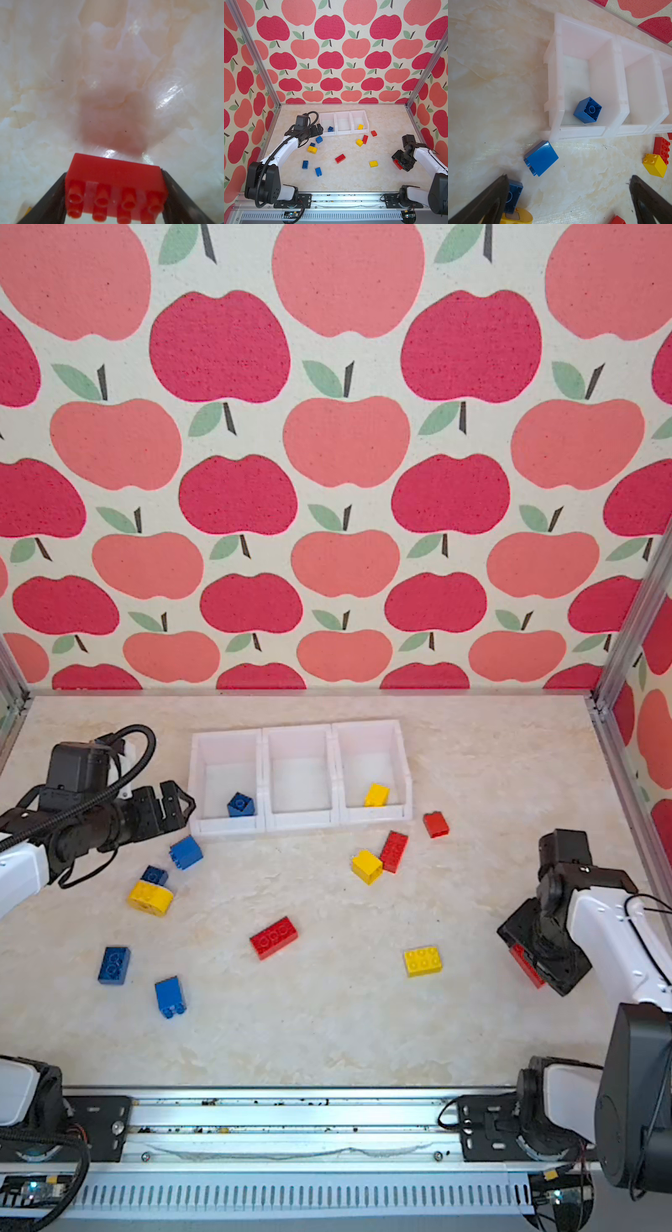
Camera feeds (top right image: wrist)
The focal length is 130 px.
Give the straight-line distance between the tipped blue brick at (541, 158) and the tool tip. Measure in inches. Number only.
4
